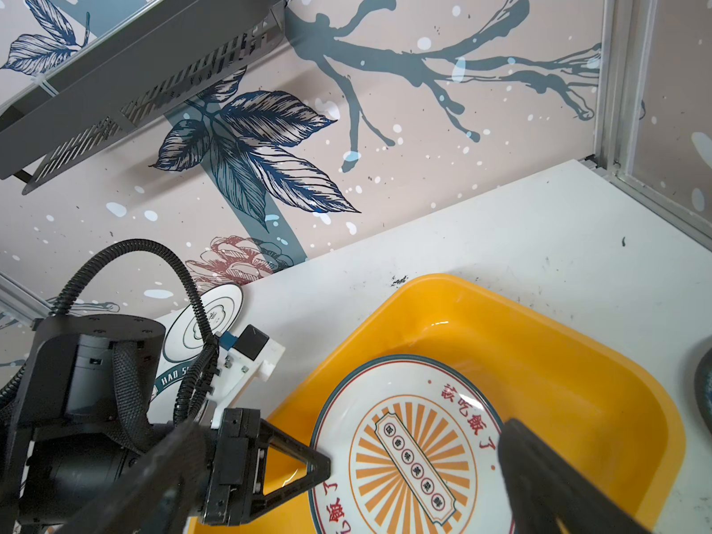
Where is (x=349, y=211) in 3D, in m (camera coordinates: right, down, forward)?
(-0.014, -0.102, 0.584)

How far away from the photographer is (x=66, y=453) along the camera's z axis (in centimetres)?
18.1

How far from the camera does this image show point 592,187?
1.492 feet

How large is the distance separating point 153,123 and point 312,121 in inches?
10.27

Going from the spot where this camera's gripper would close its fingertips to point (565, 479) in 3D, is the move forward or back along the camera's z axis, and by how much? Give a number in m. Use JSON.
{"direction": "back", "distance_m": 0.026}

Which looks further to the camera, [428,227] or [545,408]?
[428,227]

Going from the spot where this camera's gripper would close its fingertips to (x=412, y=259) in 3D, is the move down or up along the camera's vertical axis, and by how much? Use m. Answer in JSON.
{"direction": "up", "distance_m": 0.062}

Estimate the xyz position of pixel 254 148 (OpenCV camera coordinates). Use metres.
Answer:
(-0.177, -0.192, 0.512)

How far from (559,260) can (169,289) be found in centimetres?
75.3

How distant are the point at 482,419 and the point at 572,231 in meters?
0.29

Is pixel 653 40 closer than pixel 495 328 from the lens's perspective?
No

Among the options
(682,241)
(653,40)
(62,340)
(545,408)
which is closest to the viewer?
(62,340)

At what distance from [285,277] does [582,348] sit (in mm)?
493

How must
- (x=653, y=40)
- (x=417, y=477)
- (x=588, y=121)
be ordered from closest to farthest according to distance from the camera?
1. (x=417, y=477)
2. (x=653, y=40)
3. (x=588, y=121)

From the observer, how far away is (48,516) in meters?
0.17

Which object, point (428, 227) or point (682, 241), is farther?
point (428, 227)

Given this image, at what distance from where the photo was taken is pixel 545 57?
440mm

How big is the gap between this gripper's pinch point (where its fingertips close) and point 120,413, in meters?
0.18

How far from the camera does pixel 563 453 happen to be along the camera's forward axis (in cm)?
25.8

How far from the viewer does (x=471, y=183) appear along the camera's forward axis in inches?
21.84

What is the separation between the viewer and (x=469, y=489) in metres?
0.24

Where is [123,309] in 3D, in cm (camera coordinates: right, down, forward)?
(-56.3, 9.6, 71.2)

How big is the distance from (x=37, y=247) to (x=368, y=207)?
68.9 centimetres

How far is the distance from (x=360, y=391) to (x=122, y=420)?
0.19 meters

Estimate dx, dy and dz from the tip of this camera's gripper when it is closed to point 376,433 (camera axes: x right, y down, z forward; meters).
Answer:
(0.020, 0.094, 0.183)

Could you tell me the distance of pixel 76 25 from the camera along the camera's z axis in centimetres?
40.2

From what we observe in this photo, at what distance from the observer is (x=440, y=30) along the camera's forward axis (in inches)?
16.53
